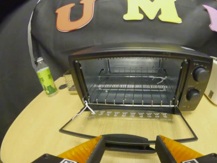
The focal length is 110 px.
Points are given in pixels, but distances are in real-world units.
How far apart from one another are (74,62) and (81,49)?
16.35 inches

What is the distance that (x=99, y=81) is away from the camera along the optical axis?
381mm

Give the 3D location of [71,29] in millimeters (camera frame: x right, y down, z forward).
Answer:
(-252, -377, 576)

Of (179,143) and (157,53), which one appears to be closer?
(179,143)

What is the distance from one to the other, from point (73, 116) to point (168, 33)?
2.076 ft

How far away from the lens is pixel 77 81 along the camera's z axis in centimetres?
26.5

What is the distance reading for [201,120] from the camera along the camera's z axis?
189 millimetres

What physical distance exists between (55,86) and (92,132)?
346 mm

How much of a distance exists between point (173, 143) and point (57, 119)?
1.101ft

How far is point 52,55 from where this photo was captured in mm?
660

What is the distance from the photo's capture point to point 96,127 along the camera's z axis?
252 millimetres

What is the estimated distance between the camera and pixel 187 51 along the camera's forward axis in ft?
0.60

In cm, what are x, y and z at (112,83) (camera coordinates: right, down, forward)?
(1.6, 0.7, 38.2)

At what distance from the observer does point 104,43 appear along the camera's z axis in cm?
57.2

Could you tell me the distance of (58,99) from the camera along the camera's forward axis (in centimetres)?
43.0

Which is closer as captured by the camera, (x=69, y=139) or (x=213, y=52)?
(x=69, y=139)

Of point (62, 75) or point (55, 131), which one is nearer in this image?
point (55, 131)
